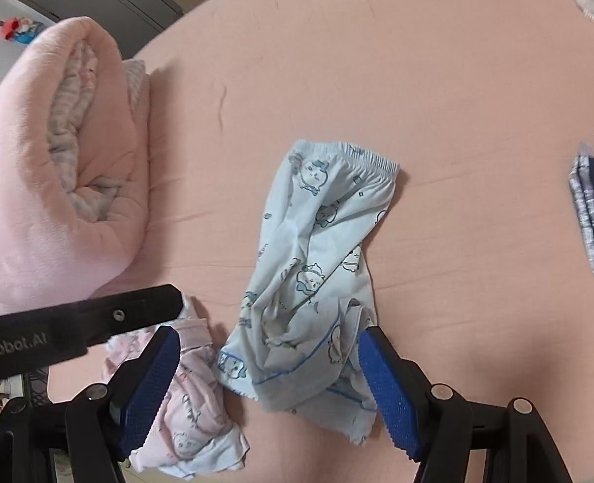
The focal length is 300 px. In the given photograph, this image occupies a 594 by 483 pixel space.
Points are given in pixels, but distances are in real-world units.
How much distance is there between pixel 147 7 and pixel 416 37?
2.262 meters

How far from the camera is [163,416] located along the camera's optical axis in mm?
294

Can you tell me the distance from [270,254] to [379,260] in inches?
5.26

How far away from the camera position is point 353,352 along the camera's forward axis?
28.2cm

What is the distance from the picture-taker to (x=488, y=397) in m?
0.214

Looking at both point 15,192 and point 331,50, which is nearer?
point 15,192

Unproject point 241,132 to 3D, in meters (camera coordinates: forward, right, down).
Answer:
(0.467, -0.088, -0.178)

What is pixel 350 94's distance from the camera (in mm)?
381

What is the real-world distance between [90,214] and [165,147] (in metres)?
0.241

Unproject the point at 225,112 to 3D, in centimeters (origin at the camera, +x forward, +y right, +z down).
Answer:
(50.6, -12.6, -23.4)

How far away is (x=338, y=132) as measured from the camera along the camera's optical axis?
1.229 ft

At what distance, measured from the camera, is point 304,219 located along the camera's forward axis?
358 mm

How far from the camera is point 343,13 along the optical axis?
1.440 feet

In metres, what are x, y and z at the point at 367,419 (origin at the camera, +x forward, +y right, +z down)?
(0.255, 0.072, 0.173)

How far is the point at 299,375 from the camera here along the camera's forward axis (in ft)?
0.965

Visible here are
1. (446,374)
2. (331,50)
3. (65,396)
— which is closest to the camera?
(446,374)

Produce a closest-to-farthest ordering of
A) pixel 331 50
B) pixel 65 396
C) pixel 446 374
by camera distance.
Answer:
pixel 446 374
pixel 331 50
pixel 65 396

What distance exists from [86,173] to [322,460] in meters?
0.567

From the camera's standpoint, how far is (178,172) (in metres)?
0.526

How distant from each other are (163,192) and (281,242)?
30.1 cm

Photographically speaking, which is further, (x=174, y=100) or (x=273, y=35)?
(x=174, y=100)

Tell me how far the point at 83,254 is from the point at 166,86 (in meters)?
0.541

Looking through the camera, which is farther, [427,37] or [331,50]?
[331,50]
